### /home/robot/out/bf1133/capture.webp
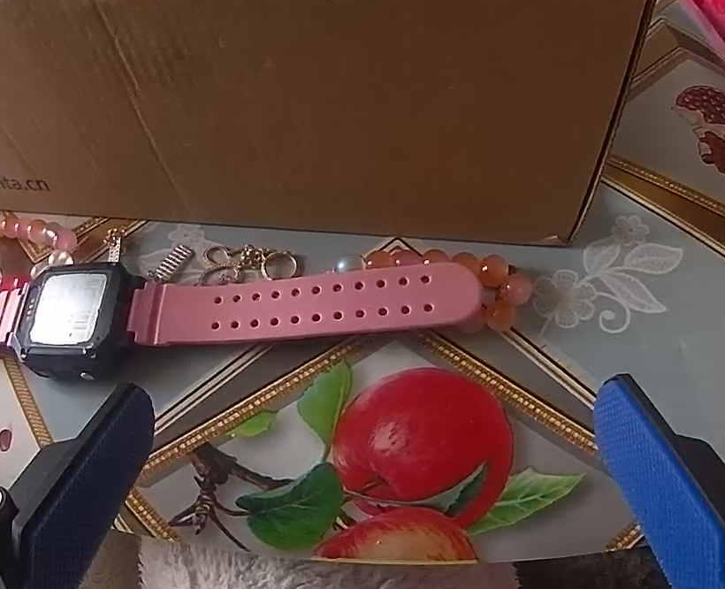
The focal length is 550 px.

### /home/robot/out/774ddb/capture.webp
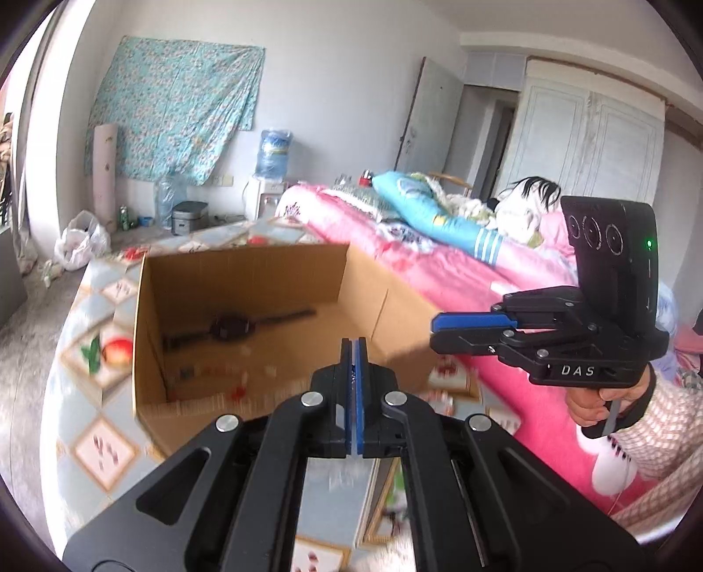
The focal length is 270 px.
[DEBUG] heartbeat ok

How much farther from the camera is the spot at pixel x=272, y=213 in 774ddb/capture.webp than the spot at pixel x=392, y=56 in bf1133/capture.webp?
1920 millimetres
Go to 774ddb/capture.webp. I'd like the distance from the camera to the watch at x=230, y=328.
about 323 millimetres
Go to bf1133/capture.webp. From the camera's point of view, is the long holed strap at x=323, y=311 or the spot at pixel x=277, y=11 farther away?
the long holed strap at x=323, y=311
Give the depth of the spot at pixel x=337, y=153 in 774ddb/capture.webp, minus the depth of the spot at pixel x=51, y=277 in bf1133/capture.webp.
2089 millimetres
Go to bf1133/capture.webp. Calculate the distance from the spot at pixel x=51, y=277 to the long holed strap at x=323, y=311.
about 100 millimetres
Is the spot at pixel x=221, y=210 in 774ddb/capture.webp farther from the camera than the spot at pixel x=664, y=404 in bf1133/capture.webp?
yes
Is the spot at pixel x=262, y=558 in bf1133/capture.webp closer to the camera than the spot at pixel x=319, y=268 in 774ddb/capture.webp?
yes
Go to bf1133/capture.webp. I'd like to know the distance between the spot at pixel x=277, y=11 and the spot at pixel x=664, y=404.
about 153 millimetres
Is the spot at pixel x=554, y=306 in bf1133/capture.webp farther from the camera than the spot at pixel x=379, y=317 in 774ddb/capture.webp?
no
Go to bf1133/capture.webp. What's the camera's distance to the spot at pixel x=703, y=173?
about 185 millimetres
